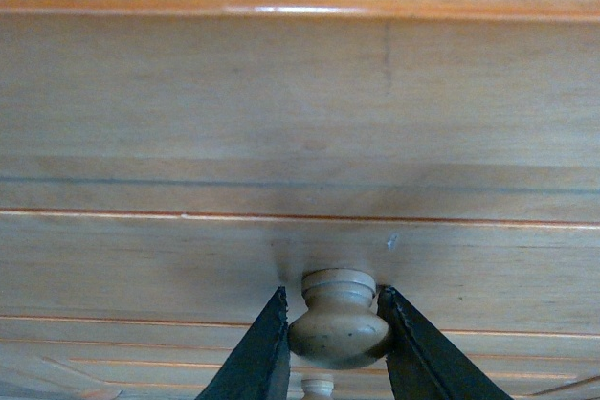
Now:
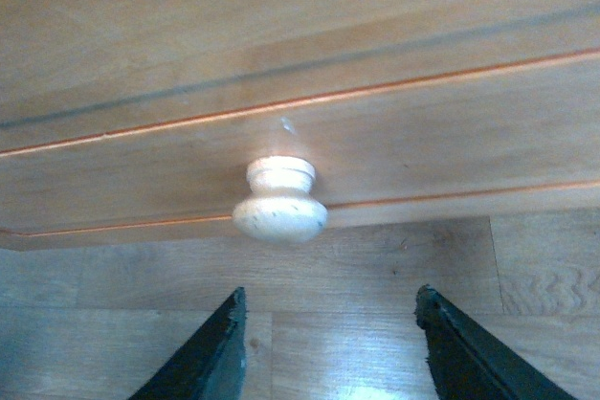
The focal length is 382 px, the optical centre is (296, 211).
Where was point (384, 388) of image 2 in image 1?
out of view
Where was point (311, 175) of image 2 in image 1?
moved
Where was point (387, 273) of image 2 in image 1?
out of view
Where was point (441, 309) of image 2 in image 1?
on the gripper
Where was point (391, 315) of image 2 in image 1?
out of view
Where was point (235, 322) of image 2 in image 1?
on the gripper
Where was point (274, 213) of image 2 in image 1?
moved
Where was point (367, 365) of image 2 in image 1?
out of view
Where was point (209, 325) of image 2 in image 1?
on the gripper
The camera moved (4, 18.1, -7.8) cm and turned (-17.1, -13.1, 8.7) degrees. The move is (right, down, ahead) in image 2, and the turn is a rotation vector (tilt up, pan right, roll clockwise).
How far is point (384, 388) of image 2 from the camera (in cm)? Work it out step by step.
Match in image 1: out of view, so can't triangulate
Depth by eye ~ 38.8 cm
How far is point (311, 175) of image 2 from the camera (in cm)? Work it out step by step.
Match in image 1: it moved, so can't triangulate
Depth by eye ~ 10.2 cm
